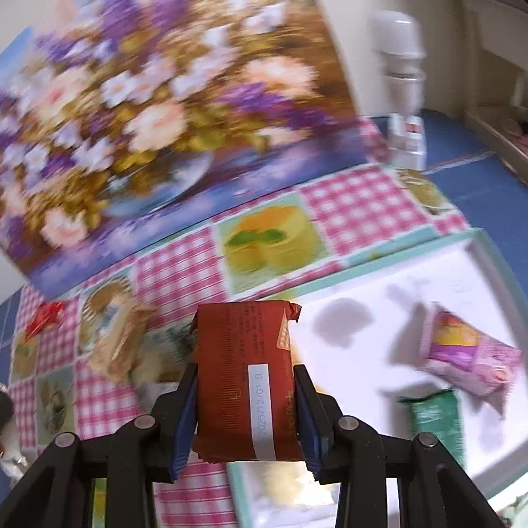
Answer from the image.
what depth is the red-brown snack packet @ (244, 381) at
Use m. 0.105 m
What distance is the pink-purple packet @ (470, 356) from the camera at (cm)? 14.7 cm
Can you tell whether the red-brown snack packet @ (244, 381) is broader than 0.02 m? yep
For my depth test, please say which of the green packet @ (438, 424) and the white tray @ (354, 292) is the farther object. the white tray
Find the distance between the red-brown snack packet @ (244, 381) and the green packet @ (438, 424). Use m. 0.159 m
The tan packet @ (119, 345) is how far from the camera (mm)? 277 mm
